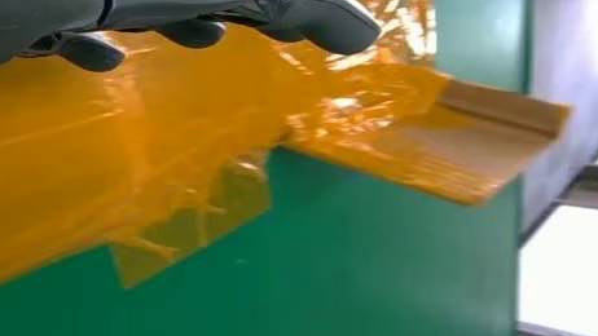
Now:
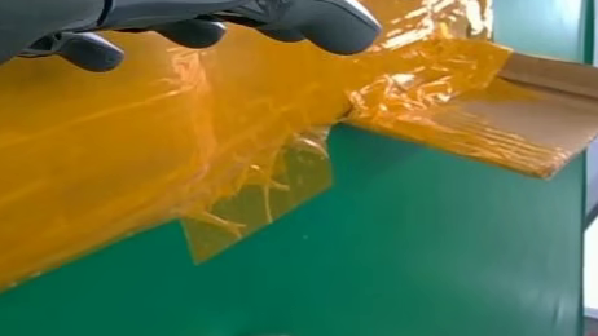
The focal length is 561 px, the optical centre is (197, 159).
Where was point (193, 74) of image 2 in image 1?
[126, 96]
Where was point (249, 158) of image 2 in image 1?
[183, 181]
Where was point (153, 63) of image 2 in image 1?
[84, 85]
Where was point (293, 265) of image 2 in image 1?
[228, 290]
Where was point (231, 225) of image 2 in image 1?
[163, 249]
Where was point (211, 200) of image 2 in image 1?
[142, 224]
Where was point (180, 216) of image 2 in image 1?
[108, 241]
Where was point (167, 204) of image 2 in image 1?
[96, 229]
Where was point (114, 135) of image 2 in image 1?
[40, 157]
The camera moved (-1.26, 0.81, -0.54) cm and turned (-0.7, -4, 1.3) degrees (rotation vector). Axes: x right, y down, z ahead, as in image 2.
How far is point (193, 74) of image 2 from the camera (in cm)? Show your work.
Same point in image 1: (126, 96)
Lens distortion: small
Corrected for the turn = (126, 96) rotated by (0.7, 4, -1.3) degrees = (164, 91)
Shift in x = 164 - 193 = -29 px
Pixels from centre = 164 - 197 = -33 px
Depth = (focal length * move right - pixels from centre * move ahead) / shift = (561 * (-1.26) - (-33) * (-0.54)) / (-29) = (-706.86 - 17.82) / (-29) = -724.68 / (-29) = 25.0 cm
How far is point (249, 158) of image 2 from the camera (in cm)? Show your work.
Same point in image 1: (183, 181)
Lens distortion: small
Corrected for the turn = (183, 181) rotated by (0.7, 4, -1.3) degrees = (223, 174)
Shift in x = 223 - 249 = -26 px
Pixels from centre = 223 - 197 = 26 px
Depth = (focal length * move right - pixels from centre * move ahead) / shift = (561 * (-1.26) - 26 * (-0.54)) / (-26) = (-706.86 - (-14.04)) / (-26) = -692.82 / (-26) = 26.6 cm
